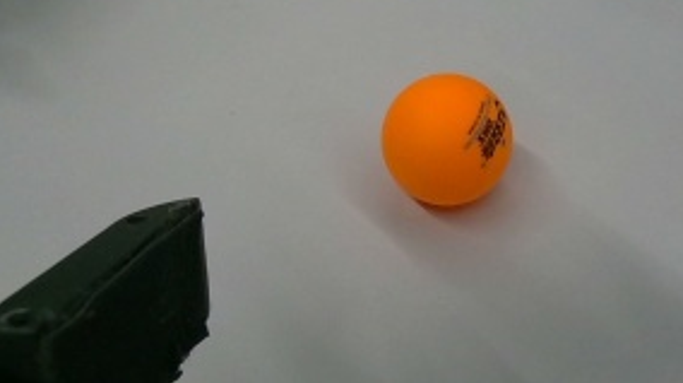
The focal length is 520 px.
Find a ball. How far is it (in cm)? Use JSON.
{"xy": [448, 138], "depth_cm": 14.1}
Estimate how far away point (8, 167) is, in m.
0.188
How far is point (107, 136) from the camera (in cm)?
19.5
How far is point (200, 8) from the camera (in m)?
0.245
